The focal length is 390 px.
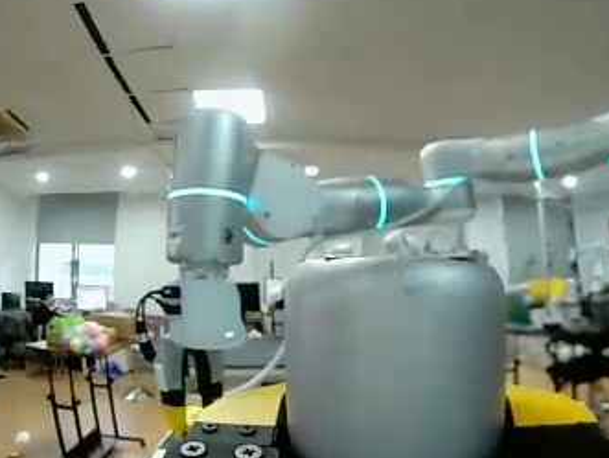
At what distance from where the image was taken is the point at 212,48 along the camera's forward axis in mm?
2470

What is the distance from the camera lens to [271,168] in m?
0.50

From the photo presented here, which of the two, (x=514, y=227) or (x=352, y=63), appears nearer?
(x=352, y=63)

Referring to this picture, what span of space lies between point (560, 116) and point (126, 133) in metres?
4.43

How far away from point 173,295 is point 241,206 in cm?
13.0

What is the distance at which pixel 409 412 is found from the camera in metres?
0.07

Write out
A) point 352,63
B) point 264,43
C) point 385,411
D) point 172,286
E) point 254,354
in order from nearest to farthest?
1. point 385,411
2. point 172,286
3. point 254,354
4. point 264,43
5. point 352,63

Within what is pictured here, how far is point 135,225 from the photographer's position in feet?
16.21

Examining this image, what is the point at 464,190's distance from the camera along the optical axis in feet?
2.30

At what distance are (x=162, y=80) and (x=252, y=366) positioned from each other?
2.33 m

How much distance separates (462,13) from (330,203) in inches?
83.39

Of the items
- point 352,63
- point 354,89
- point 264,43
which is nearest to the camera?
point 264,43

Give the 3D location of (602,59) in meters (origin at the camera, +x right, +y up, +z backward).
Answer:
(2.218, 1.353, -2.149)

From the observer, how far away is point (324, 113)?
3.47 meters

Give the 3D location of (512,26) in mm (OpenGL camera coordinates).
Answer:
(1297, 1365, -2054)

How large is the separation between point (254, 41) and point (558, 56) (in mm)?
2221

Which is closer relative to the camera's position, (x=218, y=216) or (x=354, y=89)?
(x=218, y=216)

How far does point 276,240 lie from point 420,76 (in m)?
2.75

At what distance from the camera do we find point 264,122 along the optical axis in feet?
11.93

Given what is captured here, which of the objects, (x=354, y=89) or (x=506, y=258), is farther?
(x=506, y=258)

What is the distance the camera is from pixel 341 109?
3.40 metres

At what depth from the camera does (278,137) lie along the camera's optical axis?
3.98 meters

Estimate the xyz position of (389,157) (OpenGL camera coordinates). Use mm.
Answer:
(960, 830, -4367)
